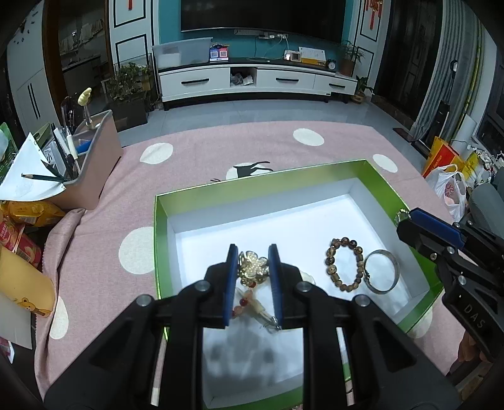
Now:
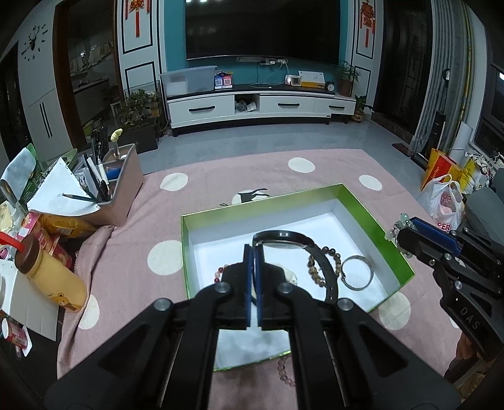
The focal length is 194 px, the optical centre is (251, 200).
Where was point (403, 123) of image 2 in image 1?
[404, 109]
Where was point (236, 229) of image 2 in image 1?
[231, 213]
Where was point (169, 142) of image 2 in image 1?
[160, 116]
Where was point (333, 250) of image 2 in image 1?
[354, 242]
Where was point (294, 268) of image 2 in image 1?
[308, 267]
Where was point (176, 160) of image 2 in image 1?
[166, 134]
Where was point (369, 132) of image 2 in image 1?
[368, 114]
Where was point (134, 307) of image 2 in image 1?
[104, 316]
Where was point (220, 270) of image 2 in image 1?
[210, 270]
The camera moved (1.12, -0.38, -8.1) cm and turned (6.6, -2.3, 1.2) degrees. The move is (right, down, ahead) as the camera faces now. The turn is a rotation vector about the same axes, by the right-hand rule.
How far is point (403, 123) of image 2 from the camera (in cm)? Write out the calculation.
In image 1: (404, 109)
Lens distortion: too large to triangulate
Depth ≈ 198.6 cm
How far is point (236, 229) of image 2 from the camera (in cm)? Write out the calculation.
In image 1: (231, 213)
Lens distortion: small
Without the rotation = (231, 213) rotated by (-6.6, 2.3, -1.2) degrees = (239, 236)
Disparity in y = 236 - 229 = 7 px, too small to triangulate
Depth ≈ 31.0 cm
